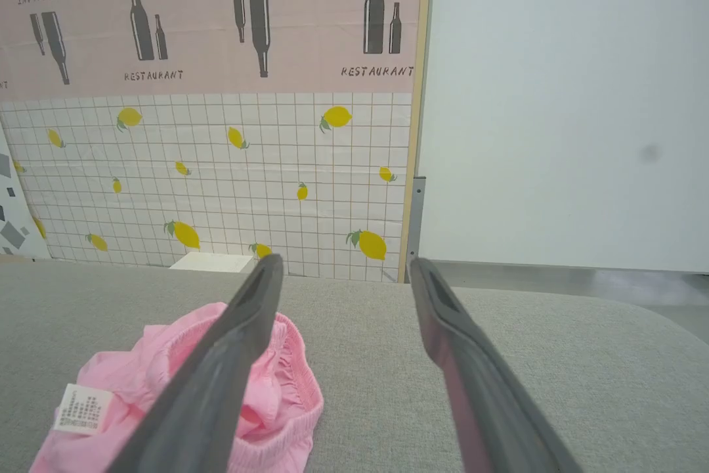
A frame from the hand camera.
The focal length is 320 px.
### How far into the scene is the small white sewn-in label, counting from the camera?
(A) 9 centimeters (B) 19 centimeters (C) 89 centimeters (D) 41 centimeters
B

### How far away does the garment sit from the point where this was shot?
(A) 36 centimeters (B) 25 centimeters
B

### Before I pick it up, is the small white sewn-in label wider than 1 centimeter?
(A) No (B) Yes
B

